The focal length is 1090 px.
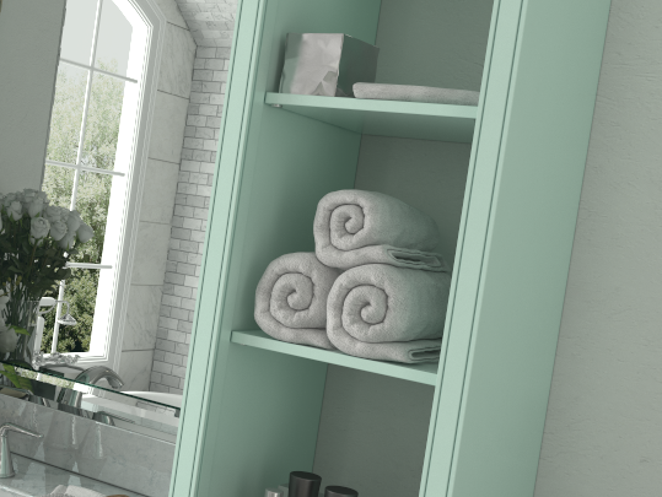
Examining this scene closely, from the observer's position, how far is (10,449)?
102 inches

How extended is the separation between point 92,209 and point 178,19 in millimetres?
484

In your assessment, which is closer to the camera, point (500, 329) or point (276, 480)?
point (500, 329)

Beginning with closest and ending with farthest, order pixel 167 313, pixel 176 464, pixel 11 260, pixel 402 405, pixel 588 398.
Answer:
1. pixel 176 464
2. pixel 588 398
3. pixel 402 405
4. pixel 167 313
5. pixel 11 260

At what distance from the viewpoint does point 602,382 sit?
198 cm

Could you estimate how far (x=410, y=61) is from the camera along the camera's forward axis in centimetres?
218

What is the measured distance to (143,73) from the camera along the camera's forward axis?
2472 millimetres

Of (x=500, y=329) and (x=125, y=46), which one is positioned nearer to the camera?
(x=500, y=329)

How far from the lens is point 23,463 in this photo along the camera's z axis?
2506 mm

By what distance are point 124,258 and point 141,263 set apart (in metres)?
0.05

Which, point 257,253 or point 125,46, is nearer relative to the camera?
point 257,253

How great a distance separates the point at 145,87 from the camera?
2.47 metres

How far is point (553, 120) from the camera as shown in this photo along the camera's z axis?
1810mm

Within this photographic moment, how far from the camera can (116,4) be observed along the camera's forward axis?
2516 millimetres

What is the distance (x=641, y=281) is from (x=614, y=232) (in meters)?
0.10

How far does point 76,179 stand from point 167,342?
467 mm

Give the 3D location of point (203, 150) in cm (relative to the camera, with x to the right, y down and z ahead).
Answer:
(-28, -22, 239)

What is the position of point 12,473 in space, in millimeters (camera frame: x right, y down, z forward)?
(-713, 505, 2378)

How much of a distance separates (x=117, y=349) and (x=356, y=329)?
0.90m

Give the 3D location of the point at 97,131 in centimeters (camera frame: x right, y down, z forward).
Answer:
(-55, -28, 252)

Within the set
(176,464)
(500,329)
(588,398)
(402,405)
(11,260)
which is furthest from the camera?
(11,260)

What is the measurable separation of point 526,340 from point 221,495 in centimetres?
59

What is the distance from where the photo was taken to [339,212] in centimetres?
180
